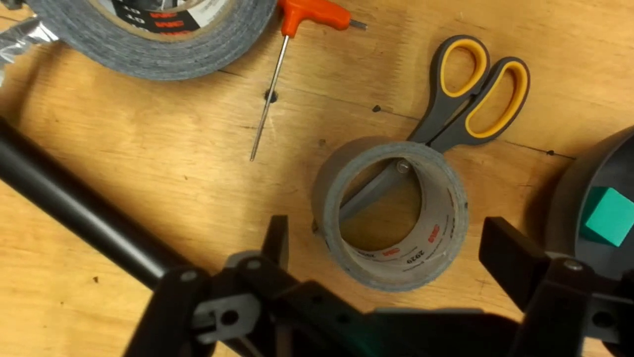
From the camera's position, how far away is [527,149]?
28.5 cm

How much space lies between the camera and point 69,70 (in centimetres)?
24.4

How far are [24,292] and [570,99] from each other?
42.6 centimetres

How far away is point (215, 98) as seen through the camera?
256mm

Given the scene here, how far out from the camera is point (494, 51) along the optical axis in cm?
27.6

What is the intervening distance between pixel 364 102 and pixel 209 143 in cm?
11.6

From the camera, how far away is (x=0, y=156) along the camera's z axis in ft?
0.67

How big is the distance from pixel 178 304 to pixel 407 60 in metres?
0.24

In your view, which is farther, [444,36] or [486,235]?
[444,36]

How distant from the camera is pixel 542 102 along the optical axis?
283mm

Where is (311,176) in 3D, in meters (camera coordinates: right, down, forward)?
(-0.005, -0.003, 0.269)

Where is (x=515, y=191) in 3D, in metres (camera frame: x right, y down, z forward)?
(0.155, 0.008, 0.287)

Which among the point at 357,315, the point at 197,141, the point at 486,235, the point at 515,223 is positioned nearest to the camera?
the point at 357,315

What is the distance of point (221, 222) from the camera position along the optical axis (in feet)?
0.87

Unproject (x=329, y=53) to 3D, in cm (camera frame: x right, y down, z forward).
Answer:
(0.7, -9.2, 26.2)

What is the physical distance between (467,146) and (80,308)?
1.006 ft

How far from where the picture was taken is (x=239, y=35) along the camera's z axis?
214mm

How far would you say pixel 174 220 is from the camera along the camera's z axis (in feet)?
0.85

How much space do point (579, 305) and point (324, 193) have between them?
0.479ft

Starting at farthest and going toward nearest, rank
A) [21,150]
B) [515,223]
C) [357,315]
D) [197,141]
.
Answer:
[515,223] → [197,141] → [21,150] → [357,315]

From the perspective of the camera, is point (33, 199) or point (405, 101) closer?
point (33, 199)

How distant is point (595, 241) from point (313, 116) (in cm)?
24.3

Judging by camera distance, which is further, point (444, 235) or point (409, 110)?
point (409, 110)
